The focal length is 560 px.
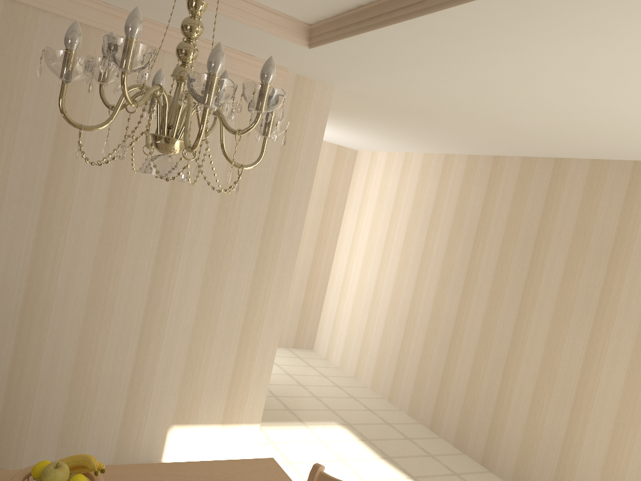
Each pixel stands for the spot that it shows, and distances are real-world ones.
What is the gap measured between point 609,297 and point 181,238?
2.84 m

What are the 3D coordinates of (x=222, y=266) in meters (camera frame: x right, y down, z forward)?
(-0.60, 0.16, 3.39)

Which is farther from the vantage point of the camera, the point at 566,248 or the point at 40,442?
the point at 566,248

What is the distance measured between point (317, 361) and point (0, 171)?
4.31 m

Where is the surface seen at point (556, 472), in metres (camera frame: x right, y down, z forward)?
(1.65, 1.62, 3.88)

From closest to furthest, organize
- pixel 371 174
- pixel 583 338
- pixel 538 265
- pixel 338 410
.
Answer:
pixel 583 338 → pixel 538 265 → pixel 338 410 → pixel 371 174

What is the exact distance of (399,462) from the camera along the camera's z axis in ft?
13.6

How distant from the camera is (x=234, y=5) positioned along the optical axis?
259cm

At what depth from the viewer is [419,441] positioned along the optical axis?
464 centimetres

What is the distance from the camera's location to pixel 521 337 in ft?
14.1

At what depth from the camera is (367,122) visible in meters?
4.60

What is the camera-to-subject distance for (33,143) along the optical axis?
2.80 metres

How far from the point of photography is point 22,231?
9.29 ft

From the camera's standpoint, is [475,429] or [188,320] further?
[475,429]

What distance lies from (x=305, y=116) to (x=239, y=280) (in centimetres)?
112

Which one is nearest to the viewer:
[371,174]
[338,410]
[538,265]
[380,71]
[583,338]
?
[380,71]

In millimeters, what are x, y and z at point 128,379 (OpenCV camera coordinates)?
(-1116, 804, 3218)

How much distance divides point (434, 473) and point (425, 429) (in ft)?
2.86

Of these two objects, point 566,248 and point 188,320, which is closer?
point 188,320

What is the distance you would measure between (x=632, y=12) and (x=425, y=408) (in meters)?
4.04

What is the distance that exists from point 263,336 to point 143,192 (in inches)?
47.2

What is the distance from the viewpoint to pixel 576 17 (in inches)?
70.3

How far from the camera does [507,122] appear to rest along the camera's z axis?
3475 millimetres
